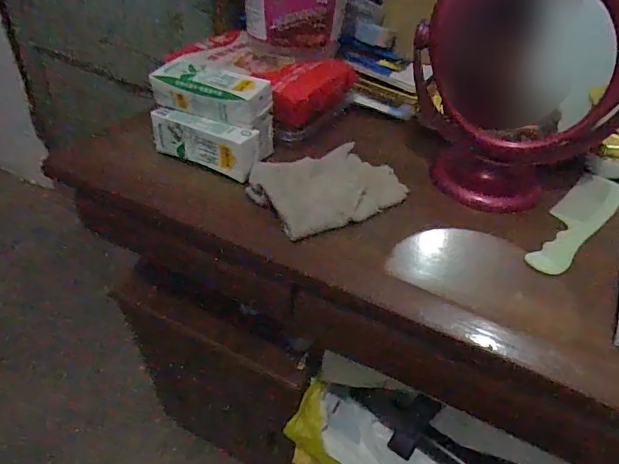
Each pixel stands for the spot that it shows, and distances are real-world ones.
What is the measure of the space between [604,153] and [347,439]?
1.550 ft

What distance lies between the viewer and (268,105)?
1.676 ft

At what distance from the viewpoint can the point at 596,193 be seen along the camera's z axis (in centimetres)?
52.6

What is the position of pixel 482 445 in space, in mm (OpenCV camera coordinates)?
(216, 267, 583)

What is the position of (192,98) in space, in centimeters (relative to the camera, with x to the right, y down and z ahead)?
(-12.0, -13.8, 50.2)

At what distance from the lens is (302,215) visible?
1.468ft

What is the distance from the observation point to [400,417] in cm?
61.3

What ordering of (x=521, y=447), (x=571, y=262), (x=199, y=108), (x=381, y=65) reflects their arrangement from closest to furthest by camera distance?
(x=571, y=262), (x=199, y=108), (x=521, y=447), (x=381, y=65)

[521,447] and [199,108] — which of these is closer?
[199,108]

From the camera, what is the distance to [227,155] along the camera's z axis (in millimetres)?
501

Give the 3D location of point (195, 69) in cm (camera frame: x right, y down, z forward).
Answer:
(-12.0, -17.3, 51.4)

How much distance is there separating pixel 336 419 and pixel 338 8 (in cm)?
51.8

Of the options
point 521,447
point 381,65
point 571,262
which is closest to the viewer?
point 571,262

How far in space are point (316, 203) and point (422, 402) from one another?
32.3 cm

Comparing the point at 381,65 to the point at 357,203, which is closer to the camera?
the point at 357,203

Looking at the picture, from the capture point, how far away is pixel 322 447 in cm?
60.1

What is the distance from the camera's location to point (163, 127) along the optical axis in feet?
1.710

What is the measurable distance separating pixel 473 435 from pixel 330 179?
37.7 cm

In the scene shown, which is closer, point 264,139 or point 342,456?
point 264,139

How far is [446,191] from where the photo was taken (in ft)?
1.736

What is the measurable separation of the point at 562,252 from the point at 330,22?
0.380 m

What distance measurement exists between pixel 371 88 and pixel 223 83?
0.224 metres

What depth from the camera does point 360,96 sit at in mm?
632
